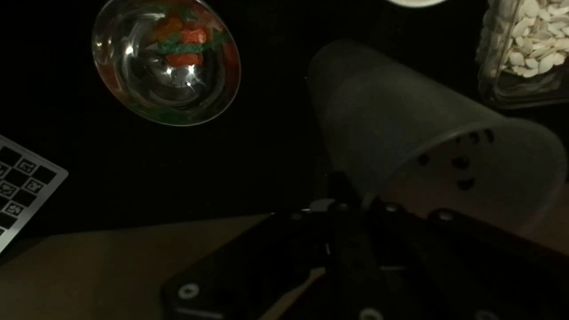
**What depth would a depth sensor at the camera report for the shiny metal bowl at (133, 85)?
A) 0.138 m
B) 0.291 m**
B) 0.291 m

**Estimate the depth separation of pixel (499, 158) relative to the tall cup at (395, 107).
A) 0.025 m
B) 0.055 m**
A) 0.025 m

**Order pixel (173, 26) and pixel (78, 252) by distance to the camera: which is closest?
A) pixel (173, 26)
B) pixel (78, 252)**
A) pixel (173, 26)

